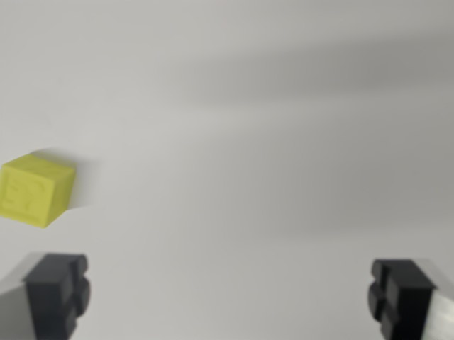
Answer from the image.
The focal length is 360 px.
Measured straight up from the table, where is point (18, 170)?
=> ~45 millimeters
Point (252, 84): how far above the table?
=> ~0 millimeters
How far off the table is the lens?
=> ~401 millimeters
